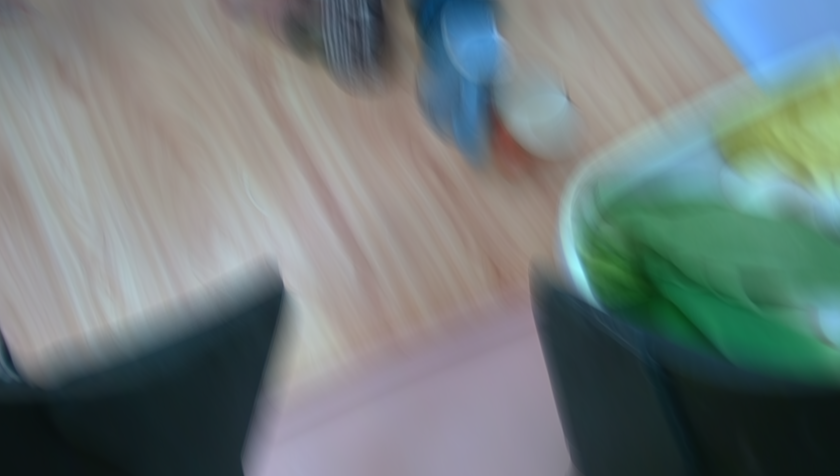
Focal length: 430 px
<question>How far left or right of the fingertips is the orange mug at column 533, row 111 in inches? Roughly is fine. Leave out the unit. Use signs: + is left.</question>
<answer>-4</answer>
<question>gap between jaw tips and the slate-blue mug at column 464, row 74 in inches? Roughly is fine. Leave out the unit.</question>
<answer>9</answer>
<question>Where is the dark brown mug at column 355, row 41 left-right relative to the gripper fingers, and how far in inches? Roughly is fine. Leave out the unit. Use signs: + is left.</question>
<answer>2</answer>
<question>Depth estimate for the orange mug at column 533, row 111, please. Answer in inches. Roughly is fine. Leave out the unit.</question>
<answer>14</answer>
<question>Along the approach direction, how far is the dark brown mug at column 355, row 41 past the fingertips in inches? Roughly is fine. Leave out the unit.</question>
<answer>10</answer>
